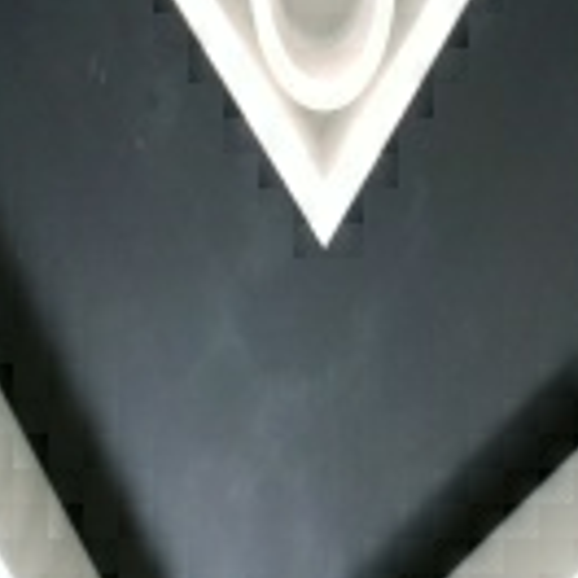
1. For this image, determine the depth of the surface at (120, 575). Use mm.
216 millimeters
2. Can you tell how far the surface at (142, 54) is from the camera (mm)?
187 millimeters
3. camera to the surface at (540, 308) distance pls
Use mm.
200 millimeters
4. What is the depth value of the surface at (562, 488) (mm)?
201 millimeters
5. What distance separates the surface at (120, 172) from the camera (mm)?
193 millimeters
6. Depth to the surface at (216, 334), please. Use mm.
201 millimeters
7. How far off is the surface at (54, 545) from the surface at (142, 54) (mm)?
82 millimeters
